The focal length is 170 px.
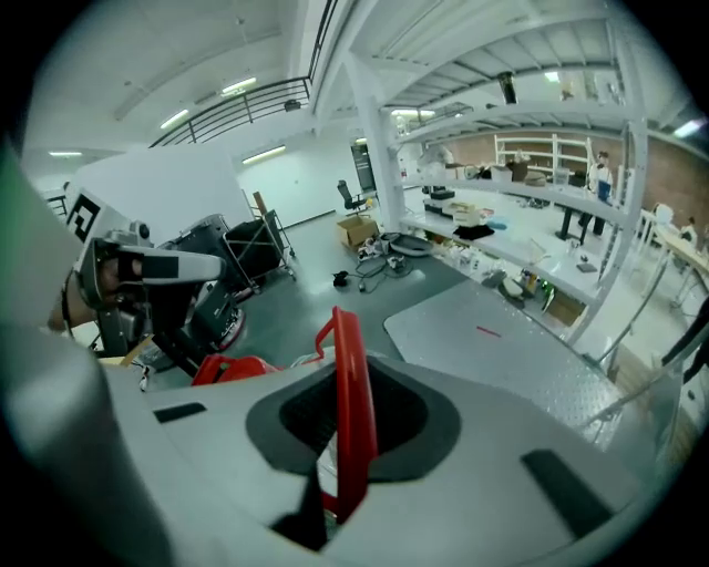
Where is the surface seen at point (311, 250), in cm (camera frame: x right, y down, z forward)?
(-73.2, -45.6, 266.5)

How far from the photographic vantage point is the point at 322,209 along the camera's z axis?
17.220 ft

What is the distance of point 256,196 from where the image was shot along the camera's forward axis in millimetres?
3358

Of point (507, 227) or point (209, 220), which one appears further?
point (209, 220)

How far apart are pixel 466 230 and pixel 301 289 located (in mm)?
1645

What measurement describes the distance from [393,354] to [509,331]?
604mm

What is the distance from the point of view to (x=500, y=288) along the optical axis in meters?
1.14

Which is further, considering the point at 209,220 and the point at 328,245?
the point at 328,245

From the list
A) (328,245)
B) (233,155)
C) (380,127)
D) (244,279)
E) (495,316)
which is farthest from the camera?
(233,155)

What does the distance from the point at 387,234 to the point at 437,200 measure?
2.268ft

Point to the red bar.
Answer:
(349, 387)

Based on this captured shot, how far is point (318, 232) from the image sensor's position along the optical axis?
11.696ft

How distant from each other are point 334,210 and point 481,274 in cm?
500.1

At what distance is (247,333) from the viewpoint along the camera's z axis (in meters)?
1.33

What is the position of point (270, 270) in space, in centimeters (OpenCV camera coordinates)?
(-104.7, -9.7, 191.1)

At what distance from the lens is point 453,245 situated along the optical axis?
185.1 centimetres

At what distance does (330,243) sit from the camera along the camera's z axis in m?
2.74

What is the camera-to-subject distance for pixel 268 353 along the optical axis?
110.2 centimetres
